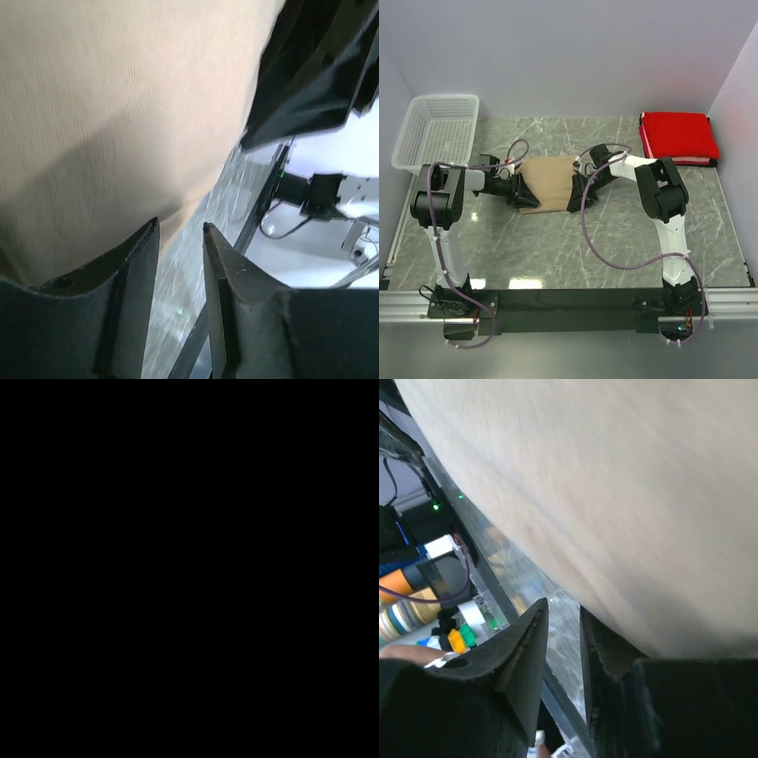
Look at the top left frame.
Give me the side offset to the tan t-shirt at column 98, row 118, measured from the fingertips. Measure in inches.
left by 1.0
